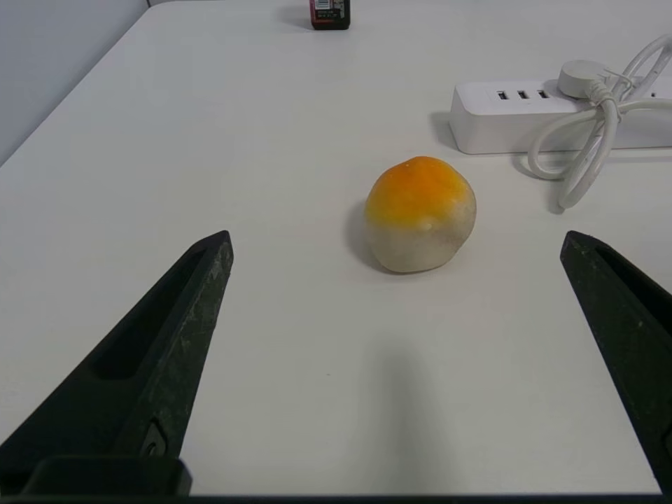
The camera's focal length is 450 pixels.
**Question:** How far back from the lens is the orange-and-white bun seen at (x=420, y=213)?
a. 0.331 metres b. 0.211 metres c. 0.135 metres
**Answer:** b

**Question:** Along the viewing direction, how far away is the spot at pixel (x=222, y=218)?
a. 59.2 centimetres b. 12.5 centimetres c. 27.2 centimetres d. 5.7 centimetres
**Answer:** c

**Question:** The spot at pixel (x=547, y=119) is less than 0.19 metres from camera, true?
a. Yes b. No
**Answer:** b

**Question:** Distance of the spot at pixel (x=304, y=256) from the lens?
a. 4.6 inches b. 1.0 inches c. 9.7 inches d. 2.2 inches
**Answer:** c

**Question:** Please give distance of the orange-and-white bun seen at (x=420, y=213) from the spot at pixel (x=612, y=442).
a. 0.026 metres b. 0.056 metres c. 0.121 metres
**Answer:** c

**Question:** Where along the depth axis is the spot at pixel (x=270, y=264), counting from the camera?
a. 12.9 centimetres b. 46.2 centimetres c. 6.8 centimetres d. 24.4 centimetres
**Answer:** d

